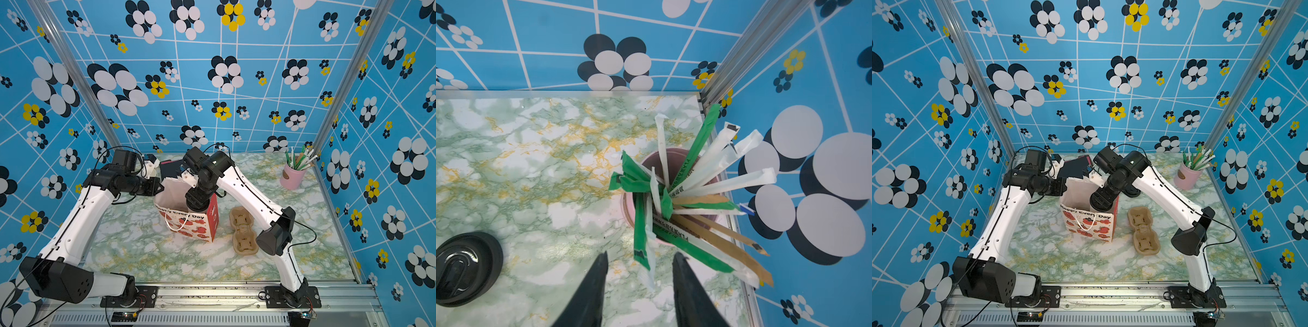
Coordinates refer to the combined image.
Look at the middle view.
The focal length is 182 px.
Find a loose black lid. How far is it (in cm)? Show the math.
Location: (462, 268)
Edge pixels: (446, 241), (479, 296)
Size in the image = √((479 − 446)² + (296 − 241)²) = 64 px
Real size ≈ 9.1 cm
Depth = focal length × real size ÷ size in the image = 182 × 9.1 ÷ 64 = 25.9 cm
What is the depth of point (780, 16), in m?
0.278
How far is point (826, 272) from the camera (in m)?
0.273
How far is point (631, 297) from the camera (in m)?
0.332
